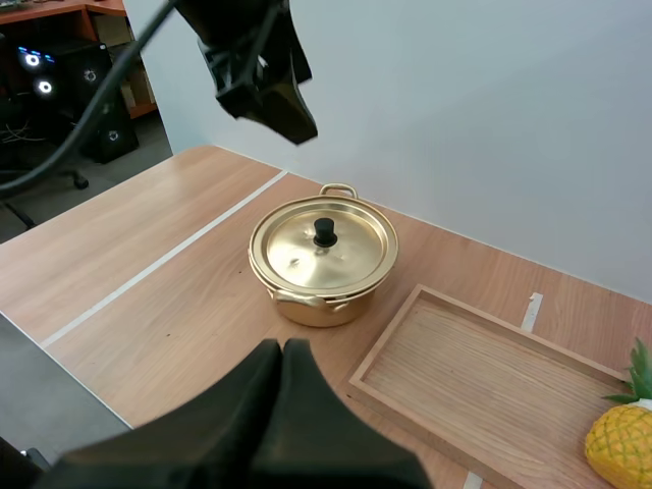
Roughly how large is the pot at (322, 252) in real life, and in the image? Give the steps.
True size ≈ 16.6 cm
Edges: (292, 201), (364, 312)
Size in pixels = √((364 − 292)² + (312 − 201)²) = 132 px
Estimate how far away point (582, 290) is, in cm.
50.5
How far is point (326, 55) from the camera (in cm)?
54.3
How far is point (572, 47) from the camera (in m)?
0.386
